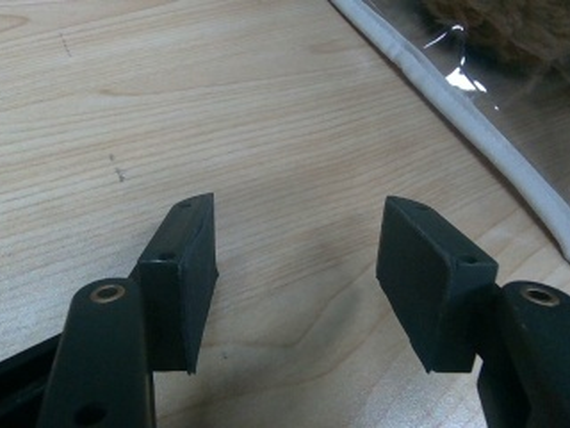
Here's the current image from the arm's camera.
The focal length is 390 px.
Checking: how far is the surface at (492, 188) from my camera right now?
Around 150 millimetres.
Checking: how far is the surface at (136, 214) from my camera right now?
Around 116 millimetres.
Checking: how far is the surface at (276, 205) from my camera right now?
Around 128 millimetres.
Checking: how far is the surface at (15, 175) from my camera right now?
Around 114 millimetres.
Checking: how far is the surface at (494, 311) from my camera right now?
Around 68 millimetres.
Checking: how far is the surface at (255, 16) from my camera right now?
Around 177 millimetres.
